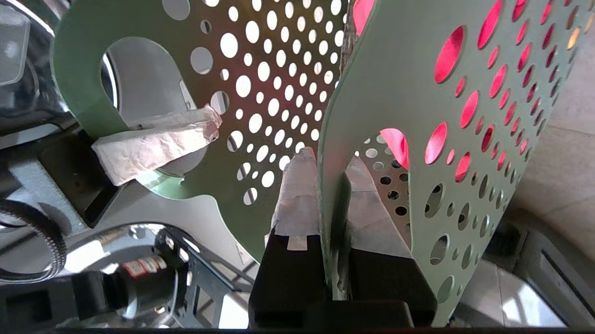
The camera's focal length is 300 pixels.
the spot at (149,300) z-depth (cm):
53
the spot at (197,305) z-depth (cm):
55
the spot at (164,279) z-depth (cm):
55
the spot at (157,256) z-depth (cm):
58
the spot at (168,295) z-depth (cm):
56
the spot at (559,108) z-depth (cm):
39
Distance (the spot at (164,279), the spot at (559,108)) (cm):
68
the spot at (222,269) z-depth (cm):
54
